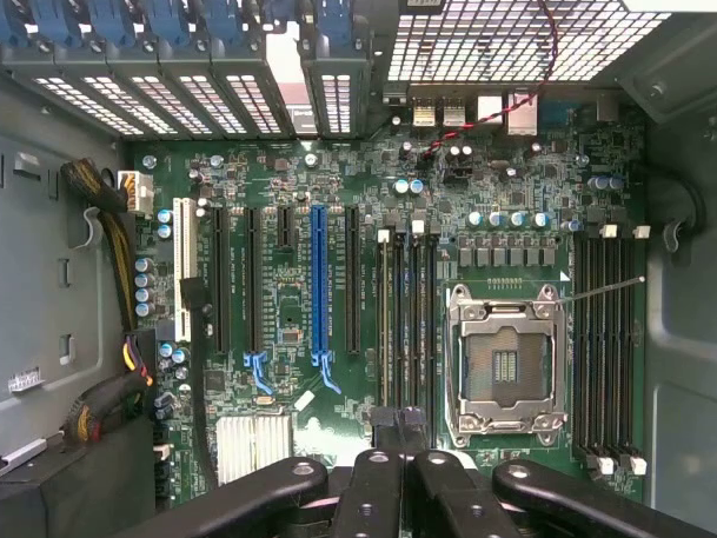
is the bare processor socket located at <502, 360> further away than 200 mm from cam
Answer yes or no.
yes

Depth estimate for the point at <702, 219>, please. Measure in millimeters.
That's 250 mm.

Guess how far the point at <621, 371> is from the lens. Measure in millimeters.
Roughly 291 mm from the viewpoint.

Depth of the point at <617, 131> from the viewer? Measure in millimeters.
I'd estimate 293 mm.

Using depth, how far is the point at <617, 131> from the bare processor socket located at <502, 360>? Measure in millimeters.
It comes to 163 mm.

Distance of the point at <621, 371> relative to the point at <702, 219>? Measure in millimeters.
Close to 103 mm.

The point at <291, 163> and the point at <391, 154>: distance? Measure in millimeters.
Around 63 mm.

